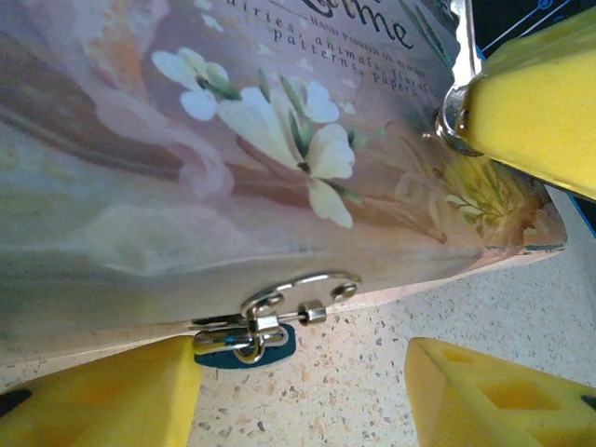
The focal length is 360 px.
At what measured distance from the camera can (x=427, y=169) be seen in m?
0.083

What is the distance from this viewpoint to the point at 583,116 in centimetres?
7.0

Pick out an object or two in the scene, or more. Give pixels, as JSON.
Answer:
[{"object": "padlock", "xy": [272, 326]}]

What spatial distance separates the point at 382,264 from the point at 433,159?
0.124ft

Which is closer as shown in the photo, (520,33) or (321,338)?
(321,338)

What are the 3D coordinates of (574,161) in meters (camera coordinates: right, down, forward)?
(0.056, -0.013, 0.073)

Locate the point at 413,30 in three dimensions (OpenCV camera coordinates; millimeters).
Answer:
(38, -63, 118)

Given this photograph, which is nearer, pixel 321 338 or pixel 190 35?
pixel 190 35

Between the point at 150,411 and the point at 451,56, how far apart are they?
0.142 m

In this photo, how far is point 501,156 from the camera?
8.1 centimetres

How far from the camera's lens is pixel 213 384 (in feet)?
0.389

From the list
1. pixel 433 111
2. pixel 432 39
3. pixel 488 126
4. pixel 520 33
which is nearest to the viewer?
pixel 488 126

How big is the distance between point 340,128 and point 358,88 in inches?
0.69

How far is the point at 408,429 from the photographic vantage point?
0.159m

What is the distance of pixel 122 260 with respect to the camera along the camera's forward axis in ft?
0.114

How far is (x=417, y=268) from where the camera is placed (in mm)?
74

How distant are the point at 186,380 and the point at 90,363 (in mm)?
21

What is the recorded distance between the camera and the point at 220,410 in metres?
0.116
